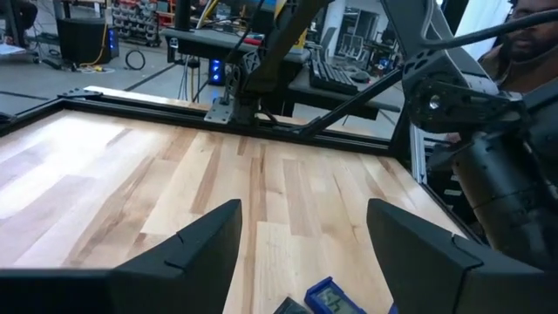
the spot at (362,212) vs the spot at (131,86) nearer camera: the spot at (362,212)
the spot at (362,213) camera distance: 0.43 m
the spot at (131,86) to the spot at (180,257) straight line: 3.87 m
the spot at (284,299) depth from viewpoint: 0.25 m
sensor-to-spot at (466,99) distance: 0.23 m
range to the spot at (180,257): 0.06 m
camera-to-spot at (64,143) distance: 0.45 m
